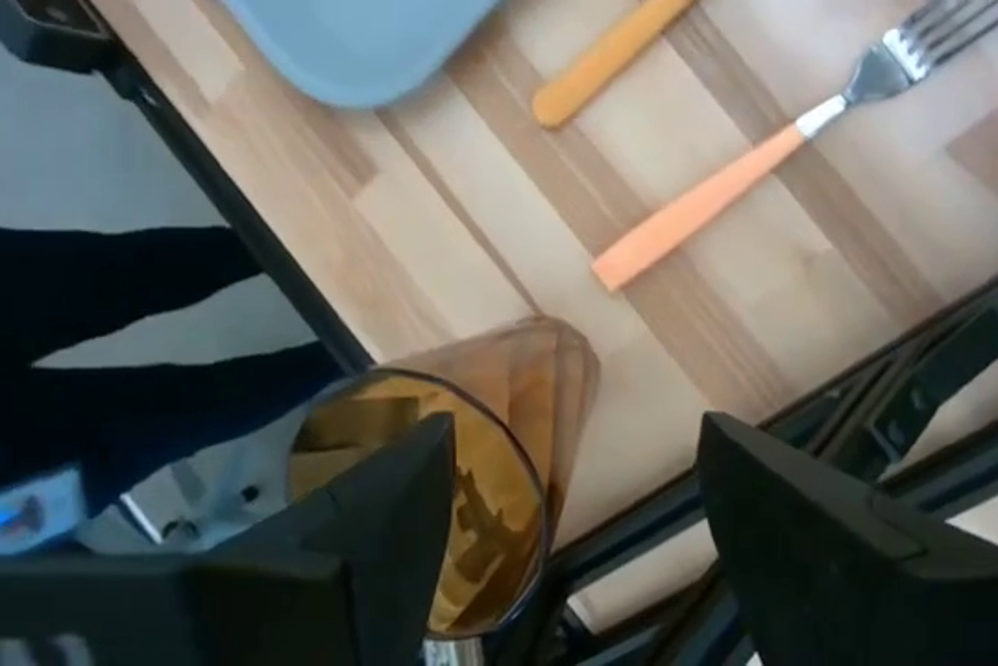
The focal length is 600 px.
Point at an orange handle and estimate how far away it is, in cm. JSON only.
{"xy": [666, 230], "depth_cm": 29.2}
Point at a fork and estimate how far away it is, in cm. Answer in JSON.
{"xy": [915, 47], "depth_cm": 24.5}
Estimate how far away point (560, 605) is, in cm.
33.4
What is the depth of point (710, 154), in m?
0.28
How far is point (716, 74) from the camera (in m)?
0.27
